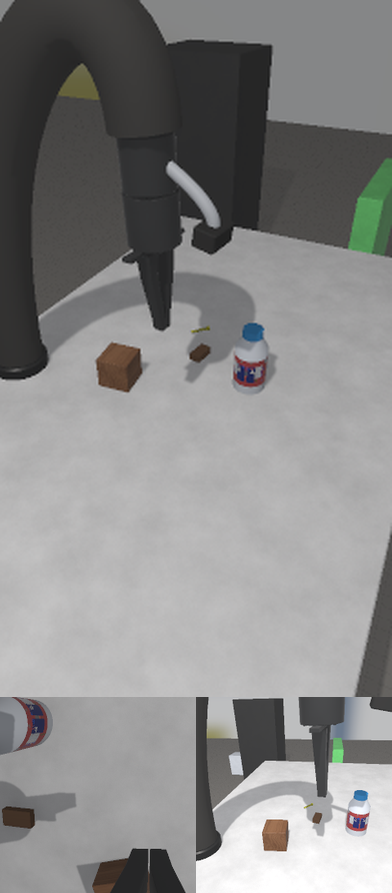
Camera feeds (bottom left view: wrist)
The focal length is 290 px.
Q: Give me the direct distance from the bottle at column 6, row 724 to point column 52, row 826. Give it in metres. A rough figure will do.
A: Close to 0.14 m.
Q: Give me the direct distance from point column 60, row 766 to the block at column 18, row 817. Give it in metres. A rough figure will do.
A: Close to 0.07 m.
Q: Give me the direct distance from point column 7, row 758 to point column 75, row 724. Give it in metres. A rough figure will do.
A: Close to 0.09 m.
